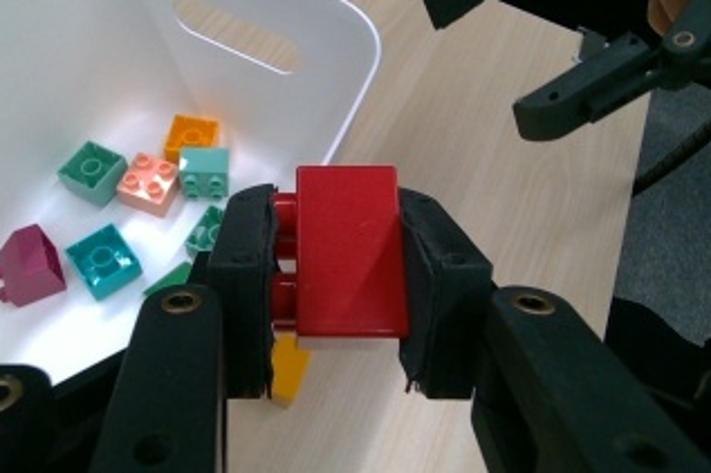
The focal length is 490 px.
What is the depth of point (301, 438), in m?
0.27
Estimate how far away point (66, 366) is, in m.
0.27
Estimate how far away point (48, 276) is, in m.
0.27
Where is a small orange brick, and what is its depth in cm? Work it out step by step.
Pixel: (149, 187)
Endpoints: (138, 207), (163, 159)
Size in pixels = sqrt((163 - 138)^2 + (207 - 159)^2) = 54 px
Actual size: about 3.5 cm
Depth = focal length * actual size / size in pixels = 490 * 3.5 / 54 = 31.8 cm
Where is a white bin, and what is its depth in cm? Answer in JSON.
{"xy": [45, 59], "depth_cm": 27.4}
